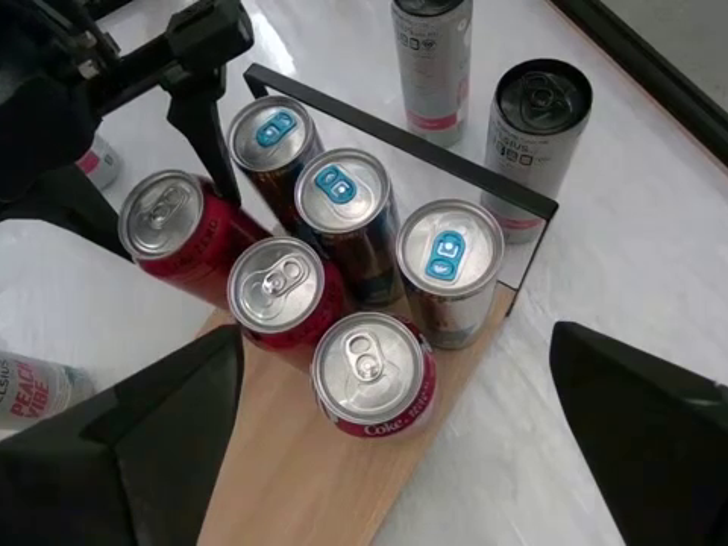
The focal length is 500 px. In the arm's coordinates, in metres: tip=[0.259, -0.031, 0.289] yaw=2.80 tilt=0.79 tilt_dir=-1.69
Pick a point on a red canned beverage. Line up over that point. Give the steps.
Red canned beverage: at (373, 366)
Where the gripper would land: (450, 448)
Offset right in the picture: about -0.028 m
Offset up in the picture: about 0.026 m
Picture right, in the arm's axes = (cos(yaw), sin(yaw)) = (cos(2.80), sin(2.80)) = (-0.942, 0.335)
Picture up, in the arm's axes = (-sin(yaw), cos(yaw)) = (-0.335, -0.942)
Move = offset right * picture right + offset up * picture up = -0.028 * (-0.942, 0.335) + 0.026 * (-0.335, -0.942) = (0.018, -0.034) m
Target = tip + move = (0.259, -0.031) + (0.018, -0.034) = (0.277, -0.065) m
Length of the move = sqrt(0.018^2 + (-0.034)^2) = 0.038 m
Lined up before moving (within 0.02 m)? 0.038 >= 0.02, so no
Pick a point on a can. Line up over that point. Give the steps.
Can: at (188, 232)
Where the gripper would land: (450, 448)
Offset right in the picture: about -0.121 m
Offset up in the picture: about 0.096 m
Picture right, in the arm's axes = (cos(yaw), sin(yaw)) = (cos(2.80), sin(2.80)) = (-0.942, 0.335)
Picture up, in the arm's axes = (-sin(yaw), cos(yaw)) = (-0.335, -0.942)
Move = offset right * picture right + offset up * picture up = -0.121 * (-0.942, 0.335) + 0.096 * (-0.335, -0.942) = (0.082, -0.131) m
Target = tip + move = (0.259, -0.031) + (0.082, -0.131) = (0.341, -0.162) m
Length of the move = sqrt(0.082^2 + (-0.131)^2) = 0.155 m
Lined up before moving (within 0.02 m)? 0.155 >= 0.02, so no
